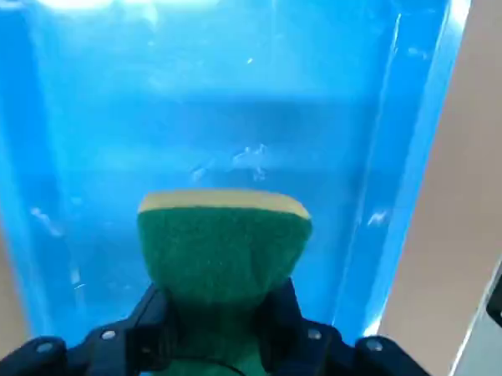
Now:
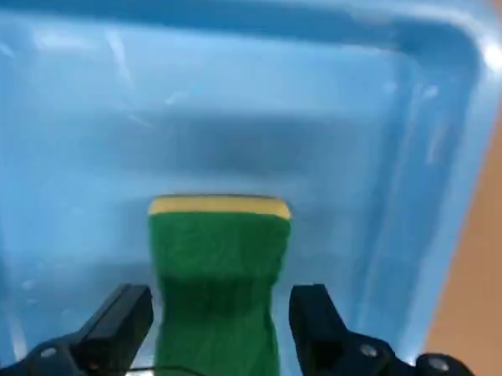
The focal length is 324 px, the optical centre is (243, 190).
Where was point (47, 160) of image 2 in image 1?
[86, 89]
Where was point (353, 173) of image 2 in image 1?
[347, 98]
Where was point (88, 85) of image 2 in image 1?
[119, 21]
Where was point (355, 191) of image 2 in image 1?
[348, 115]
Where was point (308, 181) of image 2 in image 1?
[307, 106]
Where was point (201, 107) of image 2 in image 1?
[215, 39]
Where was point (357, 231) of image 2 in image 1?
[351, 152]
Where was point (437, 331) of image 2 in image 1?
[422, 244]
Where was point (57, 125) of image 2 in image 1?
[93, 57]
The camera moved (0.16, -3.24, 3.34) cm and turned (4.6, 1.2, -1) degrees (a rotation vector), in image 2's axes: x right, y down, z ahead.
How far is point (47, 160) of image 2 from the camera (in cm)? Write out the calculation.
In image 1: (86, 89)
Lens distortion: small
Without the rotation = (86, 89) rotated by (-4.6, -1.2, 1) degrees = (83, 113)
Parallax in y = 113 - 160 = -47 px
Pixels from centre = 113 - 190 = -77 px
Depth = (focal length * move down - pixels from centre * move ahead) / parallax = (324 * (-3.24) - (-77) * 3.34) / (-47) = (-1049.76 - (-257.18)) / (-47) = -792.58 / (-47) = 16.9 cm
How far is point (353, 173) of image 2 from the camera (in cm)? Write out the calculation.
In image 1: (347, 98)
Lens distortion: small
Without the rotation = (347, 98) rotated by (-4.6, -1.2, 1) degrees = (339, 128)
Parallax in y = 128 - 173 = -45 px
Pixels from centre = 128 - 190 = -62 px
Depth = (focal length * move down - pixels from centre * move ahead) / parallax = (324 * (-3.24) - (-62) * 3.34) / (-45) = (-1049.76 - (-207.08)) / (-45) = -842.68 / (-45) = 18.7 cm
